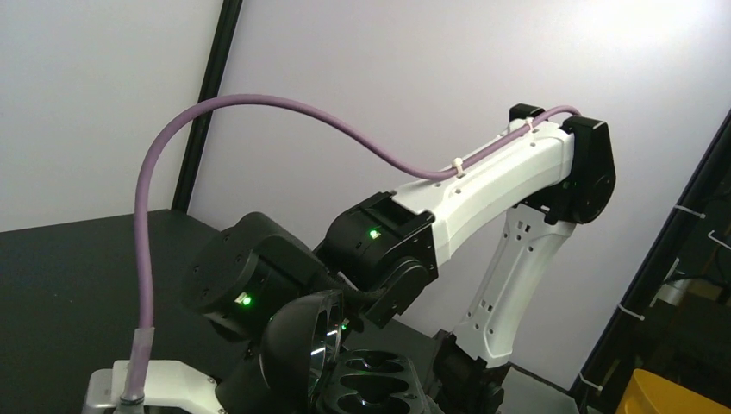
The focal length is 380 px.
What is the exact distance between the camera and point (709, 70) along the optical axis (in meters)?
0.616

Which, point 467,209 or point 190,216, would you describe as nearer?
point 467,209

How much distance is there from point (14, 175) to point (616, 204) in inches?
40.66

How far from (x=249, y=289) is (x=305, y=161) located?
2.168ft

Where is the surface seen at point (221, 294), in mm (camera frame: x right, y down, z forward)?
(-79, 46, 202)

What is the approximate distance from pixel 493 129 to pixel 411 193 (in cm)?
49.4

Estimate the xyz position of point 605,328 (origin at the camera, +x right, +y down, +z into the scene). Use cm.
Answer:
(45.4, 22.6, 71.2)

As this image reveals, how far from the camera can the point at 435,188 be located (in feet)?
0.997

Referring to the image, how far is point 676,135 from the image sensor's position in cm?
64.1

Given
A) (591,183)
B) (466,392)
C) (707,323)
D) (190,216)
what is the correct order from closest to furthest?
(591,183) < (466,392) < (707,323) < (190,216)

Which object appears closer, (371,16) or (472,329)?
(472,329)

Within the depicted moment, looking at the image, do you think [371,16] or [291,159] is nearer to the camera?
[371,16]

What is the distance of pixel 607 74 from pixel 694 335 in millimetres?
488

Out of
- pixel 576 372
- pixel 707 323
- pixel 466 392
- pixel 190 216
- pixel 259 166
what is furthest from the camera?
pixel 190 216

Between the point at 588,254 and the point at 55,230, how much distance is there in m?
0.970

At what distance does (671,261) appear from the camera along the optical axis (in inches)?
25.70

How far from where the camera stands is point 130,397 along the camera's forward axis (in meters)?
0.206

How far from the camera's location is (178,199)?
949mm

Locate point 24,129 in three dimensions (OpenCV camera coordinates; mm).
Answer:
(-547, -127, 590)

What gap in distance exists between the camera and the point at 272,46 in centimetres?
84.6

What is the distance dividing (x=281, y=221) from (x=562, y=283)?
0.615 m

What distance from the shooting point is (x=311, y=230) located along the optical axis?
864mm

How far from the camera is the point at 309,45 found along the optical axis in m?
0.819
